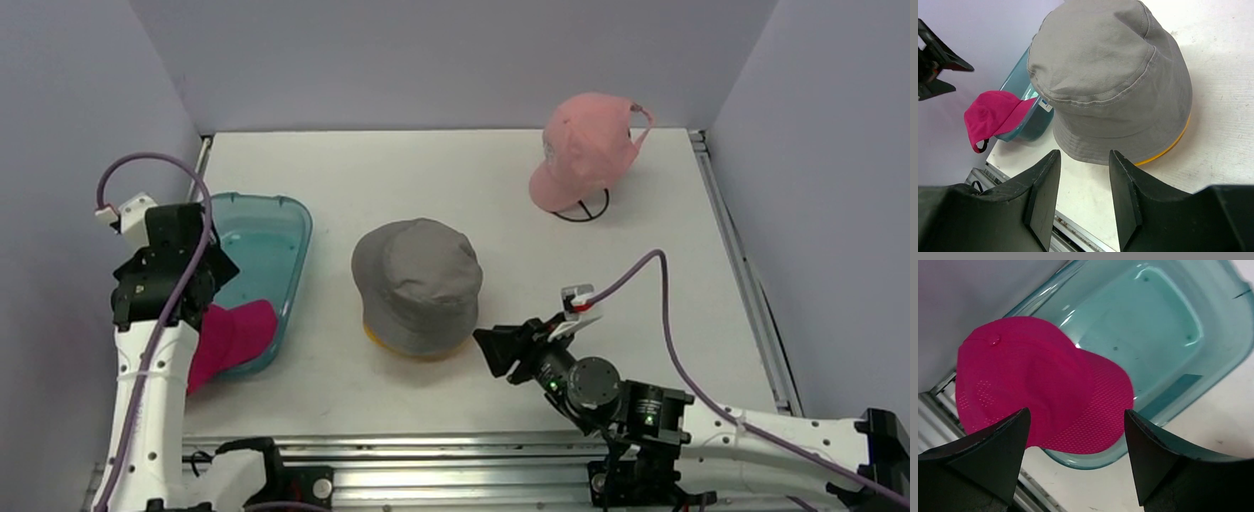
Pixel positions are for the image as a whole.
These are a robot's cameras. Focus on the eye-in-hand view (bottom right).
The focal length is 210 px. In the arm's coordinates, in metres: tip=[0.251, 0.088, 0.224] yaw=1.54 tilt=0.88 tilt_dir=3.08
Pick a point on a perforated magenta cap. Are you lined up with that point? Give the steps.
Perforated magenta cap: pixel (1033, 381)
Where the gripper would land if lowered straight down: (1079, 400)
Offset right in the image ≈ -0.050 m
Offset up in the image ≈ 0.023 m
Image right, in the arm's axes = (cos(yaw), sin(yaw)) = (cos(1.54), sin(1.54)) = (0.031, 1.000)
Image up, in the arm's axes = (-sin(yaw), cos(yaw)) = (-1.000, 0.031)
Move = offset right × image right + offset up × image up = -0.050 × (0.031, 1.000) + 0.023 × (-1.000, 0.031) = (-0.025, -0.049) m
Target = tip + move = (0.251, 0.088) + (-0.025, -0.049) = (0.226, 0.039) m
Length of the move = √((-0.025)² + (-0.049)²) = 0.055 m
Lined up (within 0.02 m)? 0.055 ≥ 0.02, so no
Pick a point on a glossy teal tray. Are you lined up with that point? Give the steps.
Glossy teal tray: pixel (1155, 323)
Where the gripper would land if lowered straight down: (1079, 400)
Offset right in the image ≈ 0.131 m
Offset up in the image ≈ 0.131 m
Image right, in the arm's axes = (cos(yaw), sin(yaw)) = (cos(1.54), sin(1.54)) = (0.031, 1.000)
Image up, in the arm's axes = (-sin(yaw), cos(yaw)) = (-1.000, 0.031)
Move = offset right × image right + offset up × image up = 0.131 × (0.031, 1.000) + 0.131 × (-1.000, 0.031) = (-0.127, 0.135) m
Target = tip + move = (0.251, 0.088) + (-0.127, 0.135) = (0.124, 0.223) m
Length of the move = √((-0.127)² + 0.135²) = 0.185 m
Lined up (within 0.02 m)? 0.185 ≥ 0.02, so no
